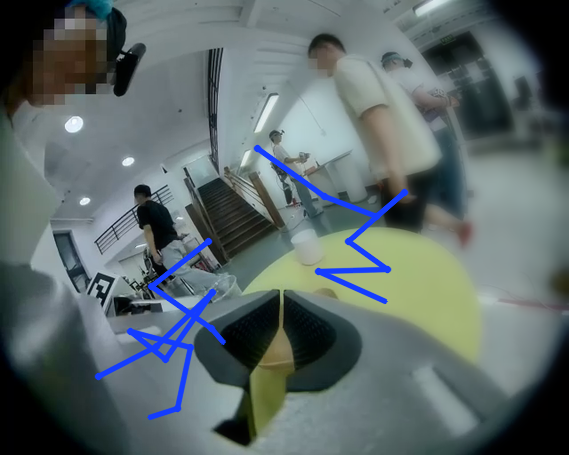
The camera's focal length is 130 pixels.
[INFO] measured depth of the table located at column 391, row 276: 0.22 metres
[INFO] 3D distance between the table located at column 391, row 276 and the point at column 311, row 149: 2.84 metres
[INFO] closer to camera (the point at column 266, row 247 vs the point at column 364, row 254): the point at column 364, row 254
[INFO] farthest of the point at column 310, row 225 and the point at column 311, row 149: the point at column 311, row 149
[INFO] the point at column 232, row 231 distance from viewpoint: 2.90 metres
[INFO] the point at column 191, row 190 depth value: 3.62 metres
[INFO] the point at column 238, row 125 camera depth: 2.48 metres
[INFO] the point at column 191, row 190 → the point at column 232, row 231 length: 2.19 metres
